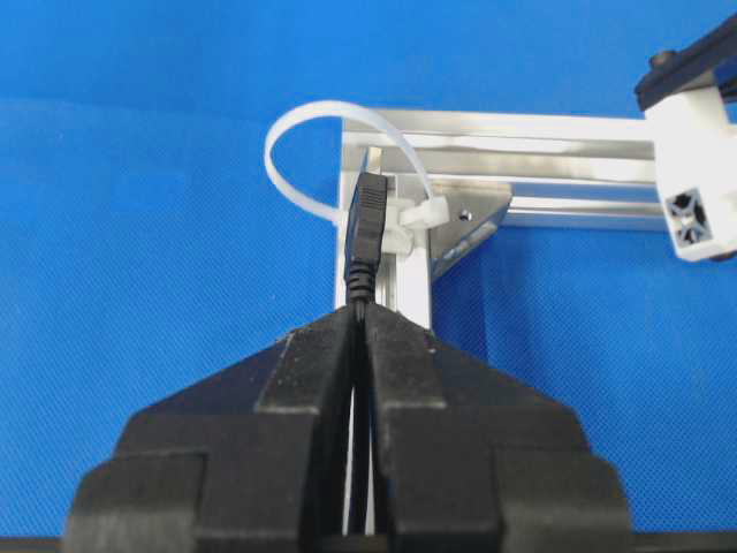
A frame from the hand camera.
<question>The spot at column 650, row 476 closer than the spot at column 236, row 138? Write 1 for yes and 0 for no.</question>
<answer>1</answer>
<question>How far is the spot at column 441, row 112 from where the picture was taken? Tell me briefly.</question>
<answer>Looks like 0.259 m.</answer>
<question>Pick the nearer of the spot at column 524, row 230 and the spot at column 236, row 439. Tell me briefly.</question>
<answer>The spot at column 236, row 439 is in front.</answer>
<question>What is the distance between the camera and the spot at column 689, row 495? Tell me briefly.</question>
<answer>I'd say 0.229 m.</answer>
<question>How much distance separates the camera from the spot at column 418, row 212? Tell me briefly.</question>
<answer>Around 0.230 m.</answer>
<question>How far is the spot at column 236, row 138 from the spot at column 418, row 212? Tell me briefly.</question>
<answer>Straight line: 0.096 m.</answer>
